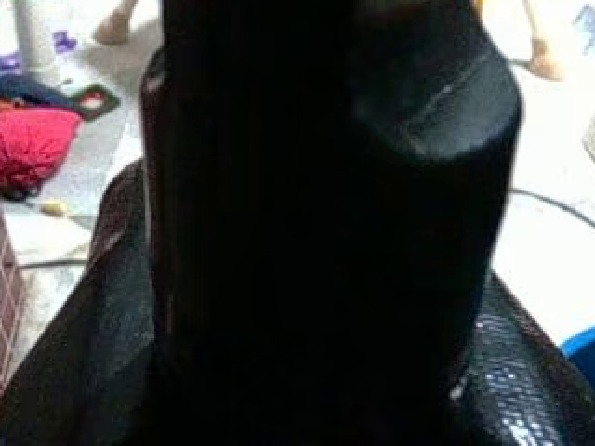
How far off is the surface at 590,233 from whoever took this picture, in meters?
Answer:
Estimated at 1.126 m.
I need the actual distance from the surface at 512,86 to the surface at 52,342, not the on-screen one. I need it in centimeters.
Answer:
They're about 4.4 cm apart.
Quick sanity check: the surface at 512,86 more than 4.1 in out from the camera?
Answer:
Nope
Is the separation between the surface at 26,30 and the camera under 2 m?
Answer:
Yep
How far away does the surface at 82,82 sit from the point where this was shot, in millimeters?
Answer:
Its depth is about 1300 mm.
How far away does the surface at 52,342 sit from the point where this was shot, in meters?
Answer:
Estimated at 0.065 m.
